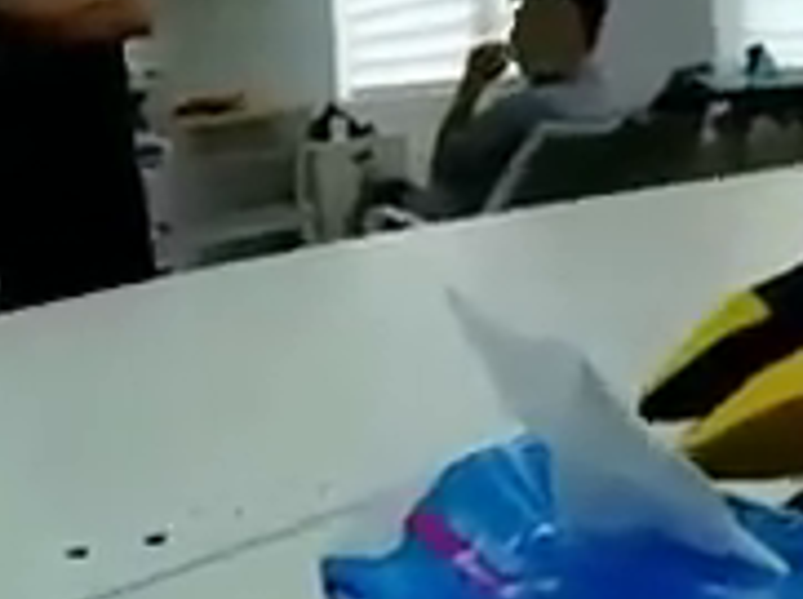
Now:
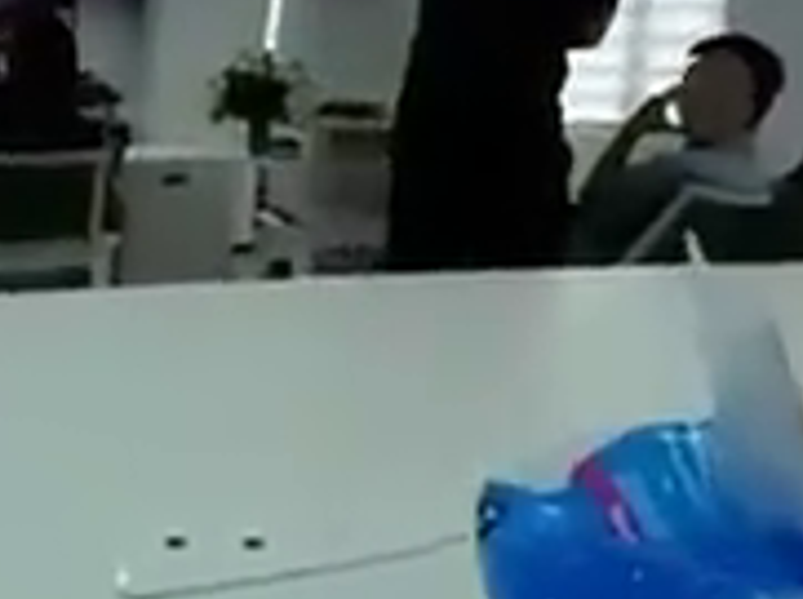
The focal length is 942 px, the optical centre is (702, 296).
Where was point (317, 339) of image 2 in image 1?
[190, 336]
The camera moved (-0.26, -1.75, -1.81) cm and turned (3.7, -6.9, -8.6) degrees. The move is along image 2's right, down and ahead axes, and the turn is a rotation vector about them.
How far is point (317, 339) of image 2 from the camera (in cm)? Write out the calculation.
Match in image 1: (190, 336)
Lens distortion: too large to triangulate
Depth: about 68.3 cm
